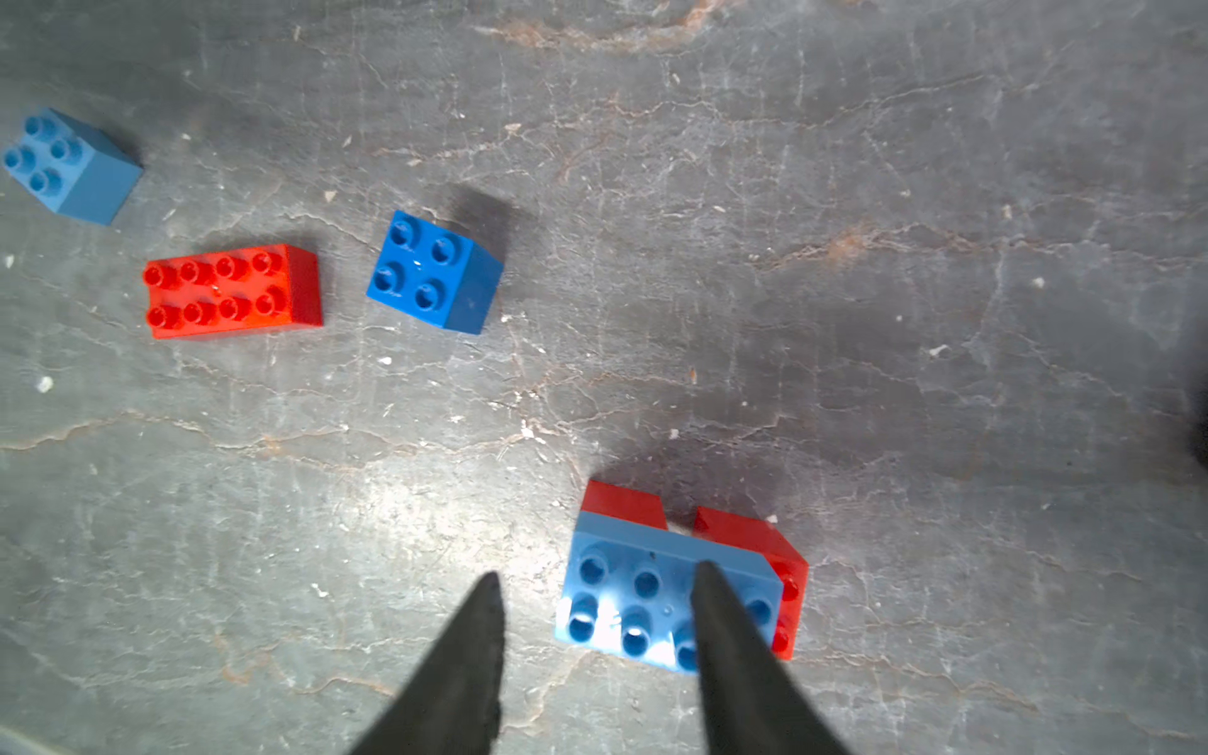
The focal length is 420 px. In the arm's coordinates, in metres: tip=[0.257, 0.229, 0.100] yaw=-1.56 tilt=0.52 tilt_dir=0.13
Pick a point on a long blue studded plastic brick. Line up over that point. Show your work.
Long blue studded plastic brick: at (631, 570)
Going straight down, the gripper lands at: (604, 554)
Gap right in the picture ≈ 0.008 m
Gap up in the picture ≈ -0.004 m
Picture right, in the arm's axes = (cos(yaw), sin(yaw)) = (cos(-1.56), sin(-1.56)) = (0.011, -1.000)
Picture up, in the arm's axes = (-sin(yaw), cos(yaw)) = (1.000, 0.011)
Move = gap right · picture right + gap up · picture up = 0.008 · (0.011, -1.000) + (-0.004) · (1.000, 0.011) = (-0.004, -0.008) m
Target = tip + move = (0.257, 0.229) + (-0.004, -0.008) = (0.253, 0.221) m
Distance to move = √((-0.004)² + (-0.008)²) = 0.009 m
Lined up before the move (within 0.02 m)? 0.009 < 0.02, so yes
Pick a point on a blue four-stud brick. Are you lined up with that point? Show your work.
Blue four-stud brick: at (438, 274)
Going straight down, the gripper lands at: (604, 554)
Gap right in the picture ≈ -0.062 m
Gap up in the picture ≈ 0.084 m
Picture right, in the arm's axes = (cos(yaw), sin(yaw)) = (cos(-1.56), sin(-1.56)) = (0.011, -1.000)
Picture up, in the arm's axes = (-sin(yaw), cos(yaw)) = (1.000, 0.011)
Move = gap right · picture right + gap up · picture up = -0.062 · (0.011, -1.000) + 0.084 · (1.000, 0.011) = (0.083, 0.063) m
Target = tip + move = (0.257, 0.229) + (0.083, 0.063) = (0.340, 0.292) m
Distance to move = √(0.083² + 0.063²) = 0.104 m
Lined up (within 0.02 m)? 0.104 ≥ 0.02, so no
